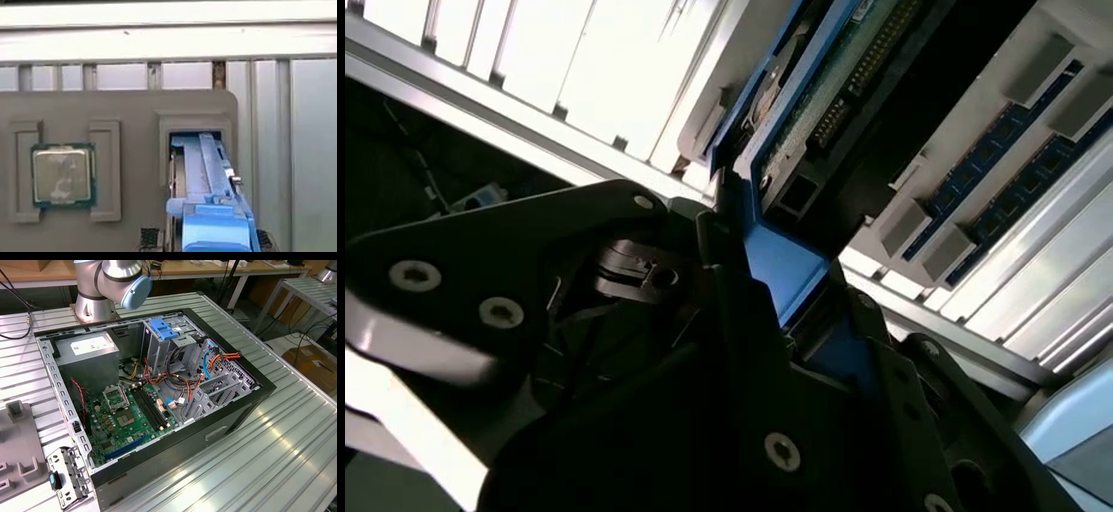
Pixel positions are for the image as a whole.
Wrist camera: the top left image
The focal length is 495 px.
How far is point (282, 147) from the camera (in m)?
0.31
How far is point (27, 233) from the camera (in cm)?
30.0
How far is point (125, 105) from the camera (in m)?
0.30
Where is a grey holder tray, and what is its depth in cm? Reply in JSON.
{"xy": [144, 116], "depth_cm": 30.0}
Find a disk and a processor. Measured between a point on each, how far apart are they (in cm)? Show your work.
Disk: pixel (201, 174), depth ≈ 19.4 cm
Processor: pixel (62, 175), depth ≈ 28.7 cm
Difference in the image plane ≈ 8.0 cm
Depth difference = 28.7 − 19.4 = 9.3 cm
Straight-line distance = √(difference in the image plane² + depth difference²) = √(8.0² + 9.3²) = 12.3 cm
